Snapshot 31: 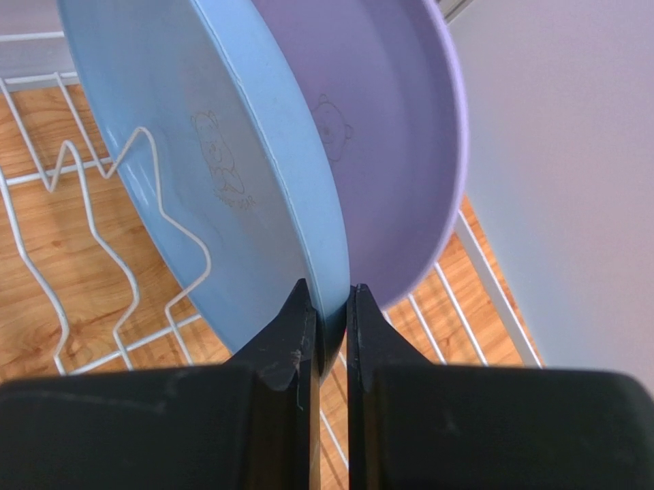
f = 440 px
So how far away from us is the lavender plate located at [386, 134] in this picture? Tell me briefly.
About 0.202 m.

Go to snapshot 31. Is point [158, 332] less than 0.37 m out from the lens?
yes

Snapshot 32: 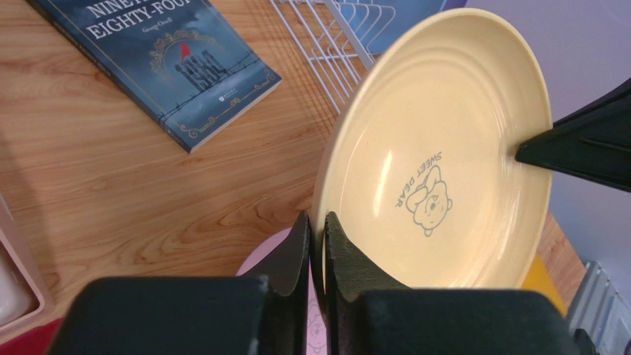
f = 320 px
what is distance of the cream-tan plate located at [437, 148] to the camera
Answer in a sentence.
That's 0.187 m.

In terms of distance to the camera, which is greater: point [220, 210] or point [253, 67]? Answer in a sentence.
The farther one is point [253, 67].

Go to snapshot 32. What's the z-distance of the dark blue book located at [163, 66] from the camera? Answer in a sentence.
That's 0.321 m.

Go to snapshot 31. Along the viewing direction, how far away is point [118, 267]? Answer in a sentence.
The camera is 0.264 m from point [118, 267].

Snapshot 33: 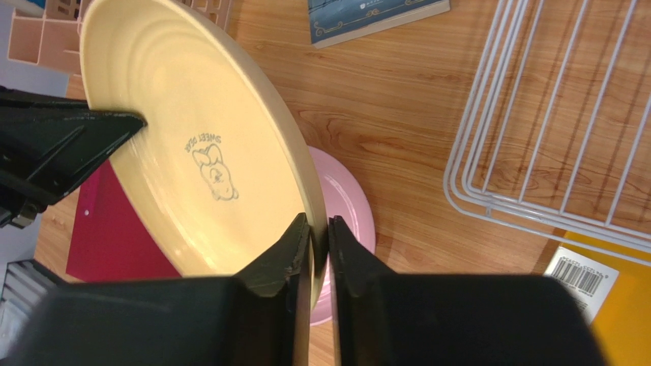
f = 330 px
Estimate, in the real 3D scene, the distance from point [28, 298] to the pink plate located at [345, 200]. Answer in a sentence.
I get 0.662 m.

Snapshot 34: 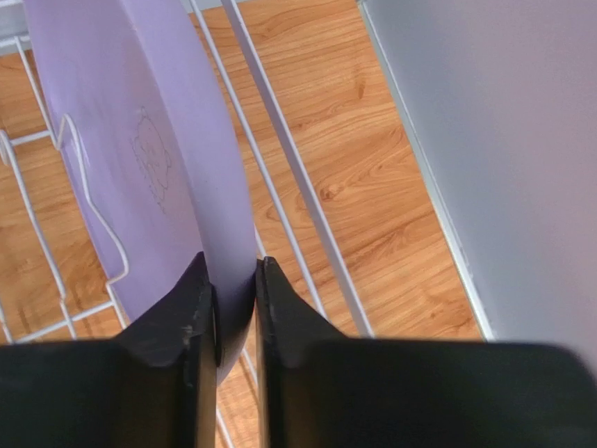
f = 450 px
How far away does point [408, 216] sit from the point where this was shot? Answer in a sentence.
I'd say 0.355 m.

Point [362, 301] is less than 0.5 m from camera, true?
yes

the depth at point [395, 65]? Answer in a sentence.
Its depth is about 0.396 m.

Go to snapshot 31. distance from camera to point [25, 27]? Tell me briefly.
0.235 m, roughly.

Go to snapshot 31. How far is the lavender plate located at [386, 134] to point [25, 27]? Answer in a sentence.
The distance is about 0.202 m.

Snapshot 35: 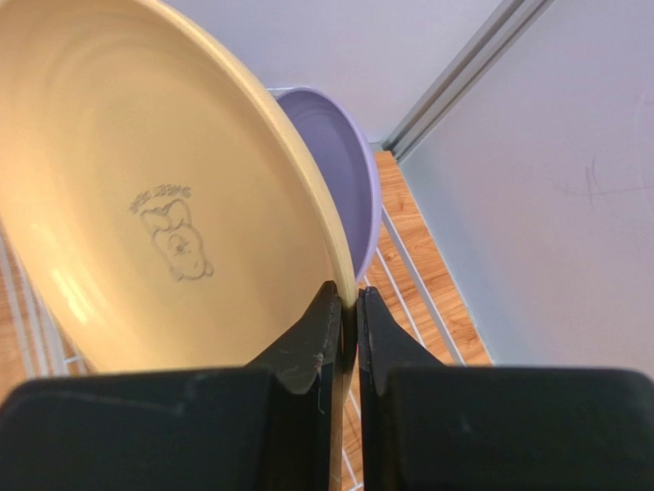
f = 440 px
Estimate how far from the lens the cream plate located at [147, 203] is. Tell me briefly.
0.185 m.

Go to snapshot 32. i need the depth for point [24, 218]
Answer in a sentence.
I'd estimate 0.237 m.

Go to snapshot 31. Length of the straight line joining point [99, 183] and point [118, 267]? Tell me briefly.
Looks like 0.054 m.

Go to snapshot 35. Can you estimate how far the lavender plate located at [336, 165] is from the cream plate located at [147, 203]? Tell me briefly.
0.215 m

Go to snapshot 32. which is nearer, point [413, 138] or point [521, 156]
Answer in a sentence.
Point [413, 138] is closest.

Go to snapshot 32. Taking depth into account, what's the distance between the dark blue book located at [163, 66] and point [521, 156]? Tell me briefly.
0.329 m or so.

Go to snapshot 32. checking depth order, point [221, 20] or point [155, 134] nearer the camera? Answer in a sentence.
Point [155, 134] sits closer.

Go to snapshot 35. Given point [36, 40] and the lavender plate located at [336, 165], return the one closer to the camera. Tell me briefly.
Going with point [36, 40].

